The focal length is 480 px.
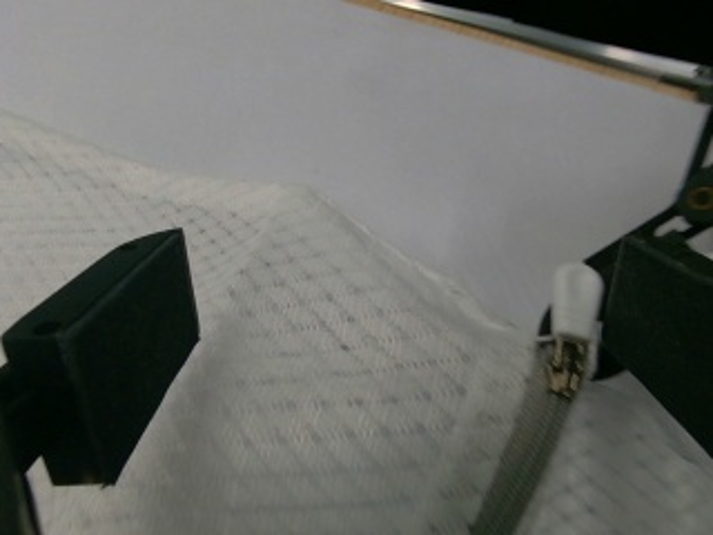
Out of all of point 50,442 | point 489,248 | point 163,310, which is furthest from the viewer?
point 489,248

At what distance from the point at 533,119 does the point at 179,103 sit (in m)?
0.163

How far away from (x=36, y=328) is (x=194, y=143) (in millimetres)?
160

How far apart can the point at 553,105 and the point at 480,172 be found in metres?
0.055

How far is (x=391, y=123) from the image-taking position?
0.219 metres

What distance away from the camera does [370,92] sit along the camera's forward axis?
226mm

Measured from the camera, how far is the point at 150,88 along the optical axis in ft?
0.733

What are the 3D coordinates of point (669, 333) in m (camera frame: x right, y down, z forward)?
(0.052, 0.011, 0.078)

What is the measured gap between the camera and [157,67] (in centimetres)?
22.9

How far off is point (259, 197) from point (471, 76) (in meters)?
0.120

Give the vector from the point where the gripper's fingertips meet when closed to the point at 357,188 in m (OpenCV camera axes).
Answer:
(-0.012, -0.040, 0.092)

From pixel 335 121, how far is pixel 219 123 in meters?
0.052

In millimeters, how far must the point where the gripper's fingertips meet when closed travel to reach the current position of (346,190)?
100

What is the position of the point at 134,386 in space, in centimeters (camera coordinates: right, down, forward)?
(-3.6, 1.9, 7.9)

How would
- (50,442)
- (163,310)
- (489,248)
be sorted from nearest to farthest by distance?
(50,442)
(163,310)
(489,248)

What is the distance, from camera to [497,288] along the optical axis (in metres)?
0.185

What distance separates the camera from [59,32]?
0.780 ft

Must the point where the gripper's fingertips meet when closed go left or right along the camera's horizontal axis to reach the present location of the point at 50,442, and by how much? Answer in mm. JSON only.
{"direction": "left", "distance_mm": 55}

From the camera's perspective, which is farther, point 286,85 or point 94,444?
point 286,85

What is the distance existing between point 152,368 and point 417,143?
16.2 cm

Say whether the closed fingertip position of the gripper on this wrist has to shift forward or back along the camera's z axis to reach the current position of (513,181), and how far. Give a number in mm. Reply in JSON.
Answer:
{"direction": "forward", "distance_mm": 96}

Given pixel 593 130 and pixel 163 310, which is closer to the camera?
pixel 163 310

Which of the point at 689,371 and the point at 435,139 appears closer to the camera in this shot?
the point at 689,371

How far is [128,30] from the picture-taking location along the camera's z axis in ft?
0.786

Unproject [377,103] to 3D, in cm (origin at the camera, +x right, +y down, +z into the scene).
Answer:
(1.0, -7.6, 22.3)

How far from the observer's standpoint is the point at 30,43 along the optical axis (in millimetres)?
233

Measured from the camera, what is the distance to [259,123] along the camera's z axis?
0.715 feet
